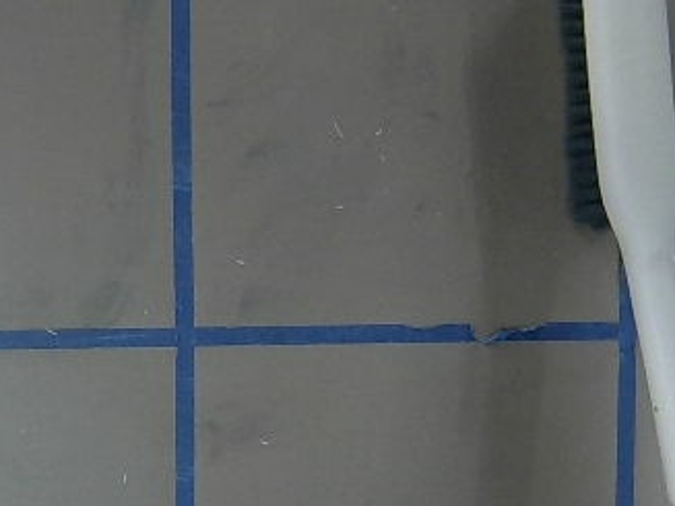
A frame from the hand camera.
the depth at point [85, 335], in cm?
48 cm.
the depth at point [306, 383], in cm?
50 cm.
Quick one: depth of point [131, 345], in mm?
483 mm.
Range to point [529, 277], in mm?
524 mm.
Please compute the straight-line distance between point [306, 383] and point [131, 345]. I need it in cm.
9 cm.
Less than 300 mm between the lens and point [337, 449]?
No.
